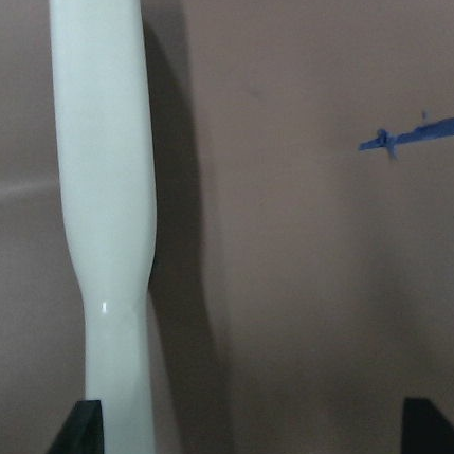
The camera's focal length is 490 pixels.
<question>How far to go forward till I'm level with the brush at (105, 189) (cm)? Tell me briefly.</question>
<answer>About 4.6 centimeters along the axis.</answer>
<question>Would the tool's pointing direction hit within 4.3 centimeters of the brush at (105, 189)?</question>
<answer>No.</answer>
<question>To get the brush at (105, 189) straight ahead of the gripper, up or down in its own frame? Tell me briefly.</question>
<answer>The gripper should go up.</answer>
